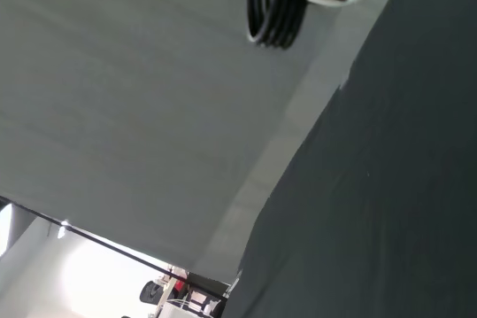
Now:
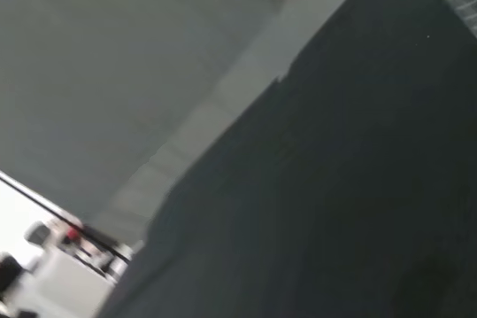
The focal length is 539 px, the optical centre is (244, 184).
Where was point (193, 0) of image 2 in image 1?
[243, 36]
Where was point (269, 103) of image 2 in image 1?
[331, 110]
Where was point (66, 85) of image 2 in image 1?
[144, 145]
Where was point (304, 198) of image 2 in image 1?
[379, 192]
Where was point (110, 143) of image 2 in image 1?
[194, 191]
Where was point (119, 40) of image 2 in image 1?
[183, 91]
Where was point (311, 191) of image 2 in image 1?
[385, 183]
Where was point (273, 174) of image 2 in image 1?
[344, 177]
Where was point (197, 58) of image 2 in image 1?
[259, 90]
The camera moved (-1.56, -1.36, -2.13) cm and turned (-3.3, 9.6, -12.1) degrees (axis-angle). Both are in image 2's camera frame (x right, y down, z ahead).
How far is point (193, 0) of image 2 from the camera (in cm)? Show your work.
Same point in image 1: (243, 36)
Lens distortion: small
With the camera's turn undone = (243, 36) rotated by (3.3, -9.6, 12.1) degrees = (187, -6)
Shift in x = 187 - 193 = -6 px, too small to triangulate
Depth ≈ 163.1 cm
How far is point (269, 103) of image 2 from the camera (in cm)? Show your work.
Same point in image 1: (331, 110)
Lens distortion: small
With the camera's turn undone = (331, 110) rotated by (3.3, -9.6, 12.1) degrees = (258, 90)
Shift in y = 90 - 103 = -13 px
Pixels from centre = 90 - 184 = -94 px
Depth = (focal length · move down - pixels from centre · move ahead) / shift = (539 · (-1.36) - (-94) · (-2.13)) / (-13) = (-733.04 - 200.22) / (-13) = -933.26 / (-13) = 71.8 cm
